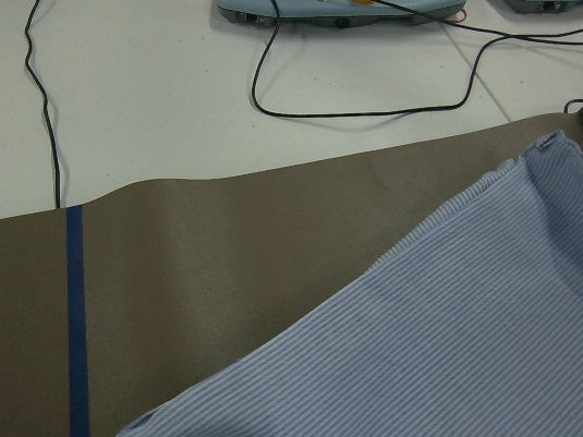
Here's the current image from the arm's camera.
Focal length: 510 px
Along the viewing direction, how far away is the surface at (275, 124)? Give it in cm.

The surface at (275, 124) sits about 52.7 centimeters away.

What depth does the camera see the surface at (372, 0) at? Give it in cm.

Maybe 60.0 centimeters.

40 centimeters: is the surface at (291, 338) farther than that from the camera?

No

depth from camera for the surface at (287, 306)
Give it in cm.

Somewhere near 28.7 centimeters.

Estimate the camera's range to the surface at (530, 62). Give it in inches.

Depth: 23.4 inches.

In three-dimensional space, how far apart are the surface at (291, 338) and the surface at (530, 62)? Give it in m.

0.504 meters or so.

